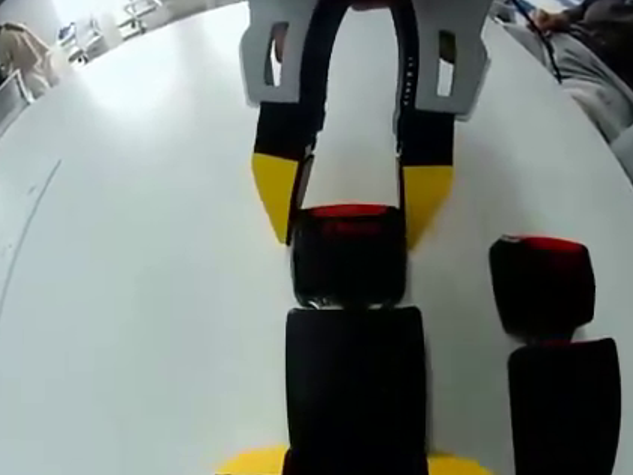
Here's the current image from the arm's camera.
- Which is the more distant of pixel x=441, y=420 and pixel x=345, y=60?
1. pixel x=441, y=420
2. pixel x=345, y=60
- 2
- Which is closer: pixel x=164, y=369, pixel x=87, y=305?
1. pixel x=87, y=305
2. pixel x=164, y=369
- 2
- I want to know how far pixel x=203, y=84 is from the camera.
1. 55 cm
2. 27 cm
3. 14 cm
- 2
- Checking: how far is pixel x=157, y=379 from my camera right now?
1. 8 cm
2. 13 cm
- 2
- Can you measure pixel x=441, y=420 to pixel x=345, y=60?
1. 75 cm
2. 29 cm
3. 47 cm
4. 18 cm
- 2
